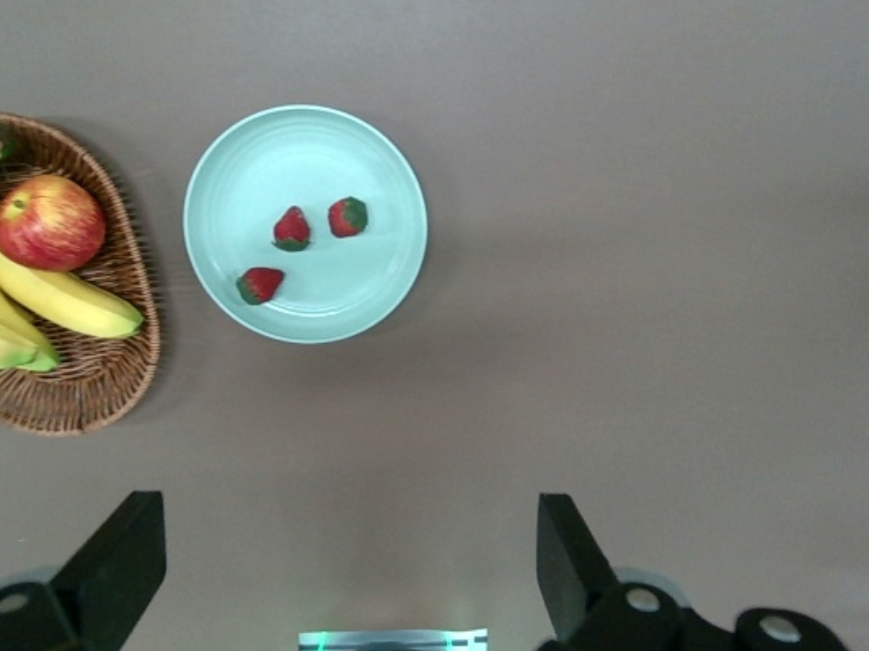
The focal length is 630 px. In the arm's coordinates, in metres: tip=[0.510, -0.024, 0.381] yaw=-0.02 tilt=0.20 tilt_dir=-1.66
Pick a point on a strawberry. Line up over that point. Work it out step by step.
Strawberry: pixel (260, 284)
Going straight down, the gripper lands at: (385, 215)
Offset right in the image ≈ -0.105 m
Offset up in the image ≈ -0.052 m
Image right, in the arm's axes = (cos(yaw), sin(yaw)) = (cos(-0.02), sin(-0.02)) = (1.000, -0.020)
Image up, in the arm's axes = (-sin(yaw), cos(yaw)) = (0.020, 1.000)
Move = offset right × image right + offset up × image up = -0.105 × (1.000, -0.020) + (-0.052) × (0.020, 1.000) = (-0.106, -0.050) m
Target = tip + move = (0.510, -0.024) + (-0.106, -0.050) = (0.404, -0.074) m
Distance to move = √((-0.106)² + (-0.050)²) = 0.117 m
Lined up already (within 0.02 m)? 0.117 ≥ 0.02, so no
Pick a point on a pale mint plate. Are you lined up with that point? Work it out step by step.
Pale mint plate: pixel (287, 155)
Going straight down, the gripper lands at: (385, 215)
Offset right in the image ≈ -0.080 m
Offset up in the image ≈ 0.051 m
Image right, in the arm's axes = (cos(yaw), sin(yaw)) = (cos(-0.02), sin(-0.02)) = (1.000, -0.020)
Image up, in the arm's axes = (-sin(yaw), cos(yaw)) = (0.020, 1.000)
Move = offset right × image right + offset up × image up = -0.080 × (1.000, -0.020) + 0.051 × (0.020, 1.000) = (-0.079, 0.053) m
Target = tip + move = (0.510, -0.024) + (-0.079, 0.053) = (0.431, 0.029) m
Distance to move = √((-0.079)² + 0.053²) = 0.095 m
Lined up (within 0.02 m)? 0.095 ≥ 0.02, so no
